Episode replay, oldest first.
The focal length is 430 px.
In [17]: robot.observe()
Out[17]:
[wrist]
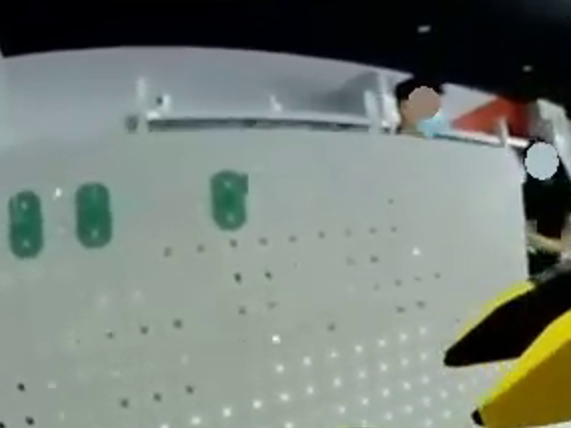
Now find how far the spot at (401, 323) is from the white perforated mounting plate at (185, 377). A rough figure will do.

21 centimeters

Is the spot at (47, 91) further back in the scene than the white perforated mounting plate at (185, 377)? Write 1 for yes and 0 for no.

1

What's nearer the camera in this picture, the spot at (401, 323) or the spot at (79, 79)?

The spot at (401, 323)

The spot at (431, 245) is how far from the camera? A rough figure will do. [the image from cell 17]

41 centimeters

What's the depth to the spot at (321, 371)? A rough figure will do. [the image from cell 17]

34 centimeters

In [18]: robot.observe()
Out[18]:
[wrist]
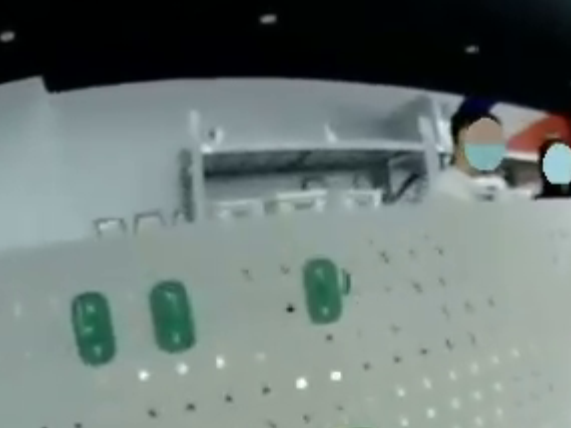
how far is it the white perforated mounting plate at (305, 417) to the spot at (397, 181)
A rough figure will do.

302 centimeters

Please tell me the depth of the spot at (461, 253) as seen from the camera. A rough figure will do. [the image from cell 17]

43 centimeters

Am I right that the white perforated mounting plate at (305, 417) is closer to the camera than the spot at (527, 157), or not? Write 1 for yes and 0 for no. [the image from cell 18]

1

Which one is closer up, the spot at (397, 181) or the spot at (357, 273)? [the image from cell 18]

The spot at (357, 273)

